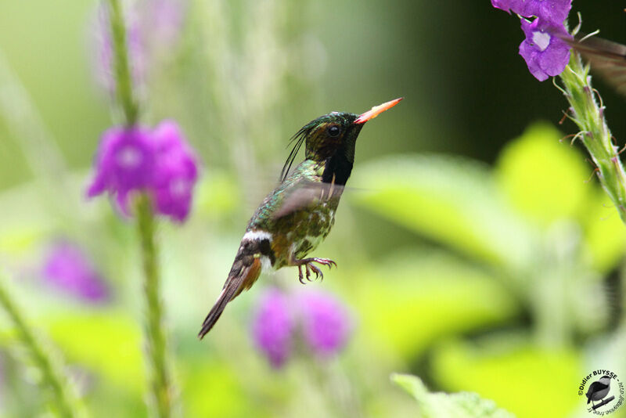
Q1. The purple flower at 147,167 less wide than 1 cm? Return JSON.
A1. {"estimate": false}

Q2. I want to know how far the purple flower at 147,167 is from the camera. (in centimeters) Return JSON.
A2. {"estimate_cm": 32.9}

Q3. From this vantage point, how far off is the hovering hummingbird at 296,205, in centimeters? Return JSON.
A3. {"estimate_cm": 26.3}

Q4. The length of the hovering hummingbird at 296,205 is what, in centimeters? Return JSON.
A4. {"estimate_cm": 6.9}

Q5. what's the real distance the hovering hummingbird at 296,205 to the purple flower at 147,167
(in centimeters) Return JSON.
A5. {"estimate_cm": 7.9}

